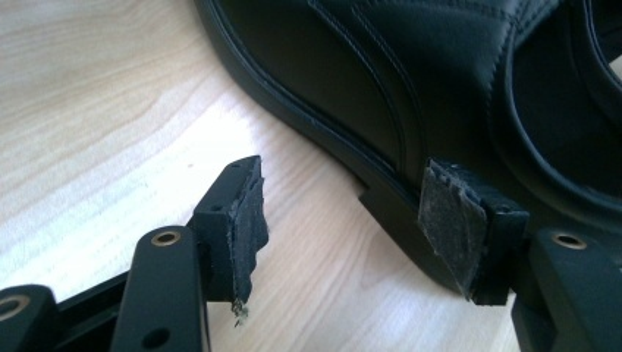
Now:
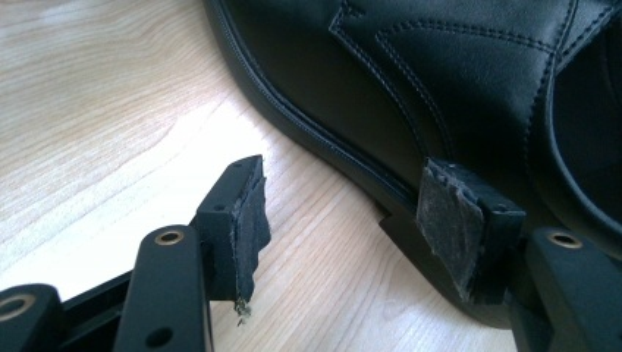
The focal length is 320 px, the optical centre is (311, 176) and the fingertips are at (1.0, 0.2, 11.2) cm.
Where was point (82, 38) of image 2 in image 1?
[65, 11]
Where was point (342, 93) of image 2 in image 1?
[322, 66]
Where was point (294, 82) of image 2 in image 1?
[276, 58]
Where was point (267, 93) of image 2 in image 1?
[250, 68]
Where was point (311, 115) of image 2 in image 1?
[292, 89]
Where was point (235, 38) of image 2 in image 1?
[219, 15]
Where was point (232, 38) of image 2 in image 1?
[216, 15]
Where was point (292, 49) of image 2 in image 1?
[274, 24]
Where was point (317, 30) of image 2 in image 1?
[297, 3]
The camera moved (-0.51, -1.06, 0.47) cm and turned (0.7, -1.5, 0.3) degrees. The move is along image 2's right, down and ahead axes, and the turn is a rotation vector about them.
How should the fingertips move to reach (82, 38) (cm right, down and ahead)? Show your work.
In image 1: (65, 11)
Lens distortion: small
Without the rotation = (65, 11) rotated by (-0.7, 1.5, -0.3) degrees = (79, 20)
Disparity in y = 20 - 38 = -18 px
Pixels from centre = 20 - 176 = -156 px
Depth = (focal length * move down - pixels from centre * move ahead) / disparity = (320 * (-1.06) - (-156) * 0.47) / (-18) = (-339.2 - (-73.32)) / (-18) = -265.88 / (-18) = 14.8 cm
Right of the camera = (x - centre x) * depth / focal length = (82 - 311) * 14.8 / 320 = -10.6 cm
Down from the camera = (y - centre y) * depth / focal length = (38 - 176) * 14.8 / 320 = -6.4 cm
Offset = (right, down, depth) - fingertips = (-10.6, -6.4, 14.8) - (1.0, 0.2, 11.2) = (-11.6, -6.6, 3.6) cm
If I closed now, would that point be between the fingertips? no
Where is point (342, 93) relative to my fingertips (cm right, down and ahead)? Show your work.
In image 1: (322, 66)
Lens distortion: small
Without the rotation = (322, 66) rotated by (-0.7, 1.5, -0.3) degrees = (330, 70)
Disparity in y = 70 - 93 = -23 px
Pixels from centre = 70 - 176 = -106 px
Depth = (focal length * move down - pixels from centre * move ahead) / disparity = (320 * (-1.06) - (-106) * 0.47) / (-23) = (-339.2 - (-49.82)) / (-23) = -289.38 / (-23) = 12.6 cm
Right of the camera = (x - centre x) * depth / focal length = (342 - 311) * 12.6 / 320 = 1.2 cm
Down from the camera = (y - centre y) * depth / focal length = (93 - 176) * 12.6 / 320 = -3.3 cm
Offset = (right, down, depth) - fingertips = (1.2, -3.3, 12.6) - (1.0, 0.2, 11.2) = (0.2, -3.5, 1.4) cm
If I closed now, would that point be between the fingertips? no
